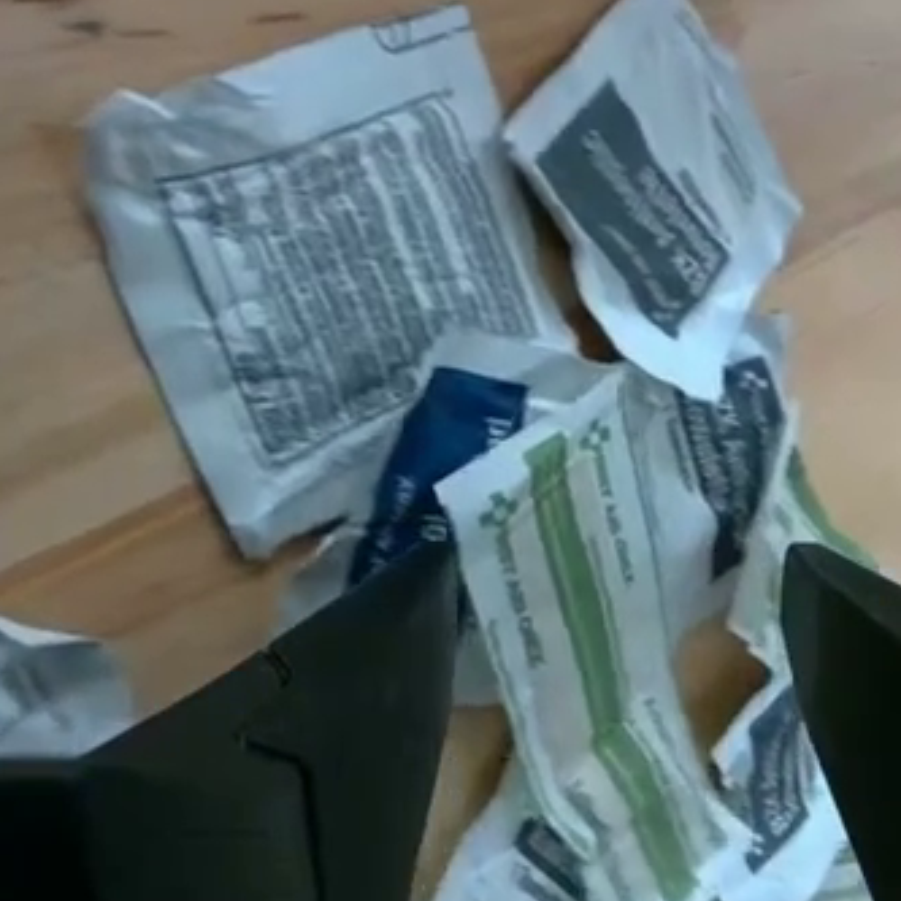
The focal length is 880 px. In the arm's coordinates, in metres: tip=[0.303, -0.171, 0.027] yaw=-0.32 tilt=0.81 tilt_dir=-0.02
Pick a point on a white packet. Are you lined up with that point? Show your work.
White packet: pixel (307, 204)
Where the gripper would land, going straight down: (542, 559)
Offset right in the image ≈ -0.030 m
Offset up in the image ≈ 0.045 m
Image right, in the arm's axes = (cos(yaw), sin(yaw)) = (cos(-0.32), sin(-0.32)) = (0.949, -0.315)
Image up, in the arm's axes = (-sin(yaw), cos(yaw)) = (0.315, 0.949)
Move = offset right × image right + offset up × image up = -0.030 × (0.949, -0.315) + 0.045 × (0.315, 0.949) = (-0.014, 0.052) m
Target = tip + move = (0.303, -0.171) + (-0.014, 0.052) = (0.289, -0.119) m
Length of the move = √((-0.014)² + 0.052²) = 0.054 m
Lined up (within 0.02 m)? 0.054 ≥ 0.02, so no
